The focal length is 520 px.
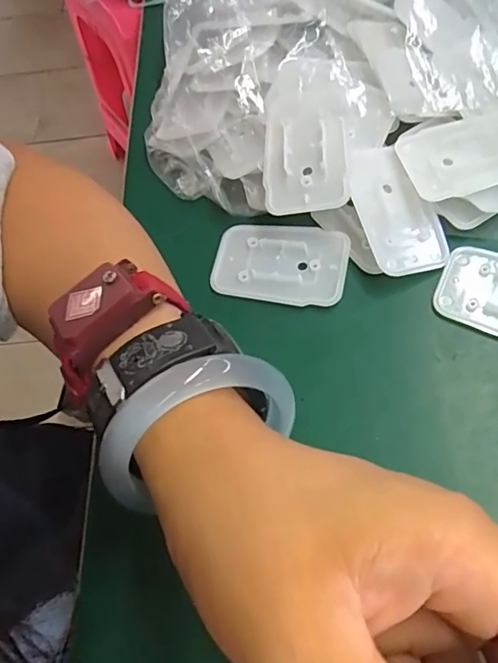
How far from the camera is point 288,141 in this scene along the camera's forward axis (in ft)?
0.876

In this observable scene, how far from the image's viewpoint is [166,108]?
31.4cm

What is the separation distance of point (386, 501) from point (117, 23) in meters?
1.106

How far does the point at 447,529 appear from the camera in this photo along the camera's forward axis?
116mm

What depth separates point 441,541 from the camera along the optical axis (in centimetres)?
11.4

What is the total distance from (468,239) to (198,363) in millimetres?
170

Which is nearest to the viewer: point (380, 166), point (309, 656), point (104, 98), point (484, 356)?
point (309, 656)

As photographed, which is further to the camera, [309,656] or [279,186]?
[279,186]

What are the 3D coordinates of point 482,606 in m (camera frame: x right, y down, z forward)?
(0.050, 0.059, 0.111)

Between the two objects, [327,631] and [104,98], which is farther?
[104,98]

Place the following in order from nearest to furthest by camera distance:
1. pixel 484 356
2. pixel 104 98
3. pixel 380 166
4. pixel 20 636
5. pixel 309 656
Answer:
pixel 309 656 → pixel 20 636 → pixel 484 356 → pixel 380 166 → pixel 104 98

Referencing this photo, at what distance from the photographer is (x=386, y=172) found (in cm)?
26.3

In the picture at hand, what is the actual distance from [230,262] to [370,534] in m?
0.182

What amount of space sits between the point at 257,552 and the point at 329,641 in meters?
0.023

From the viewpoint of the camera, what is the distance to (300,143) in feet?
0.870

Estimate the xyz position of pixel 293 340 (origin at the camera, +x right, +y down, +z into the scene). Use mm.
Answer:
(22, 4, 253)

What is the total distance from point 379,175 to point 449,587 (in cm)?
20.2

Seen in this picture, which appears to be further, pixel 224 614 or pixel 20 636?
pixel 20 636

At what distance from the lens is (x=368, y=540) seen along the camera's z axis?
11.8 centimetres

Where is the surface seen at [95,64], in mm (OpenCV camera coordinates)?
(-335, -590, 1156)

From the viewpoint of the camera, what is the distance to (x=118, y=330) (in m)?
0.189

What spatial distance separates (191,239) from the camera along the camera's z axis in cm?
29.4

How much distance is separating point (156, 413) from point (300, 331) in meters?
0.111
